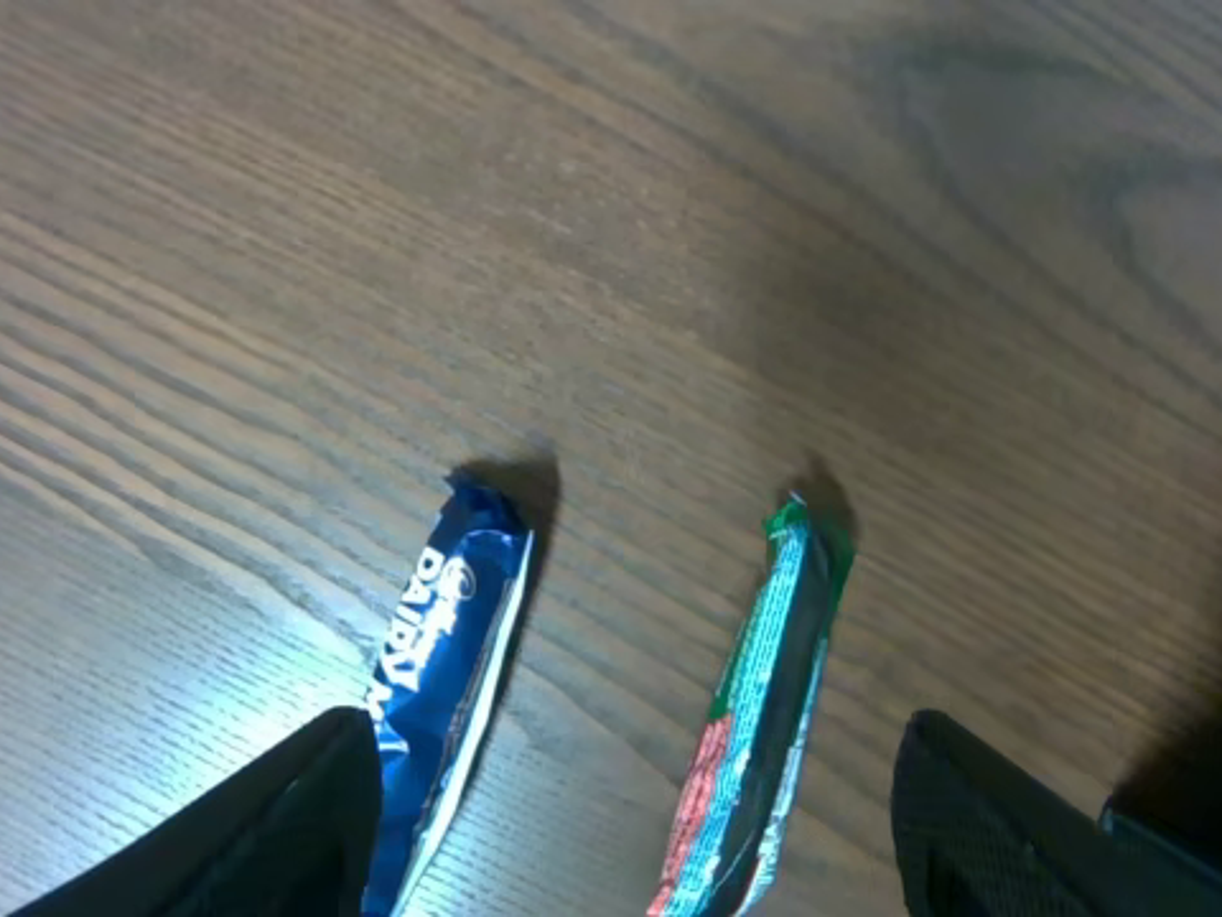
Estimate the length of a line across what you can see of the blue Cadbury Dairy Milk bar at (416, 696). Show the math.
Actual span ≈ 3.6 cm
Edge pixels: (373, 683), (488, 719)
Span in the image = √((488 − 373)² + (719 − 683)²) = 121 px
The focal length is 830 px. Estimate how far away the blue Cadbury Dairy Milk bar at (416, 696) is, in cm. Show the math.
Distance from the camera = focal length × actual span ÷ span in the image = 830 × 3.6 ÷ 121 = 24.7 cm
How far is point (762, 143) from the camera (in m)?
0.276
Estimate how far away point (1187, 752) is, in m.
0.275
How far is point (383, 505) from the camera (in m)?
0.267
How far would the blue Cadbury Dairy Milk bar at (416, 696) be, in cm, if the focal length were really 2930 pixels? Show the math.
Distance from the camera = focal length × actual span ÷ span in the image = 2930 × 3.6 ÷ 121 = 87.2 cm
